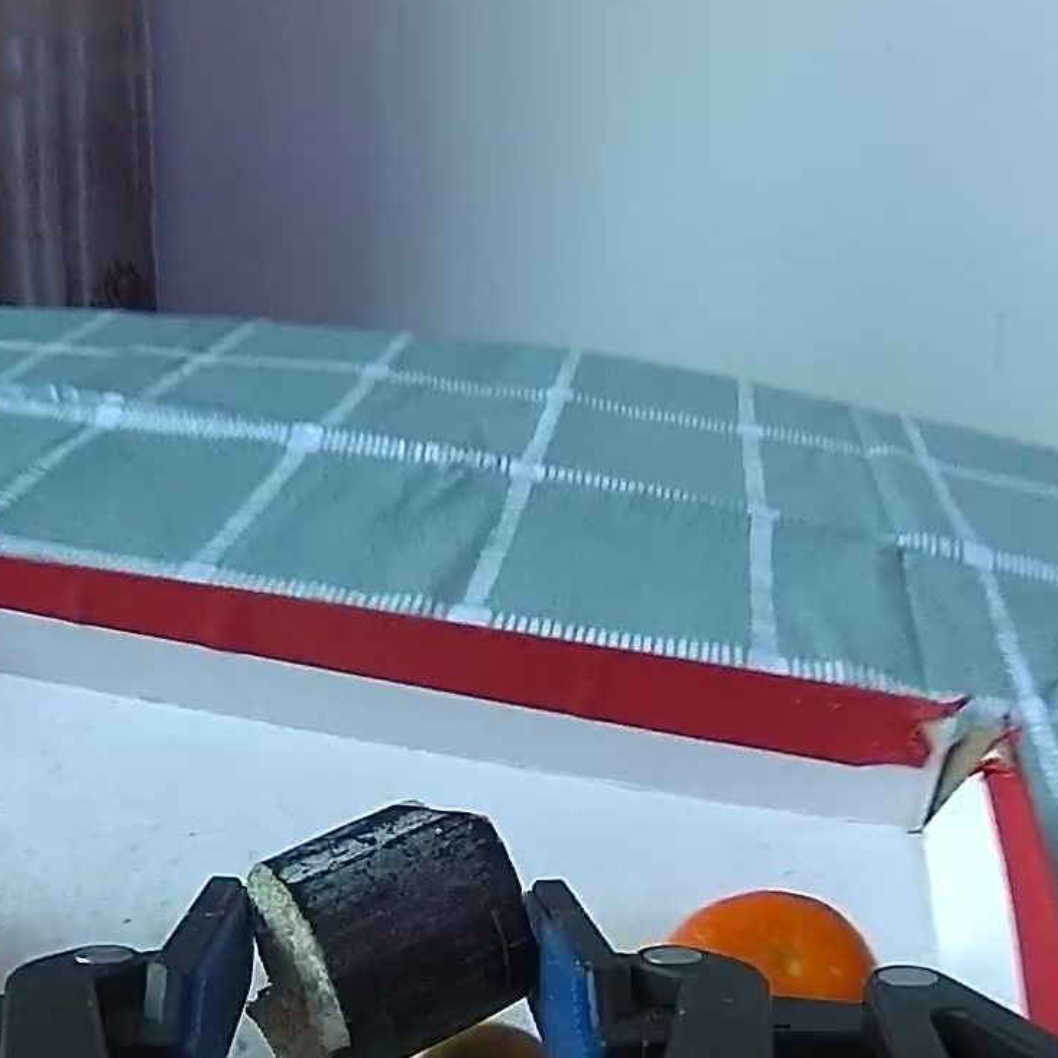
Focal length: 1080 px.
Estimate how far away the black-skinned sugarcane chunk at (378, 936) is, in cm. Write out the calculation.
Physical size ≈ 2.9 cm
Opposite edges: (331, 832), (428, 1045)
Size in the image = sqrt((428 - 331)^2 + (1045 - 832)^2) = 234 px
Depth = focal length * physical size / size in the image = 1080 * 2.9 / 234 = 13.4 cm
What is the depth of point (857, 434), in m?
0.490
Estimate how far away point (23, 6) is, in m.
1.024
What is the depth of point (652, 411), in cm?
49.2
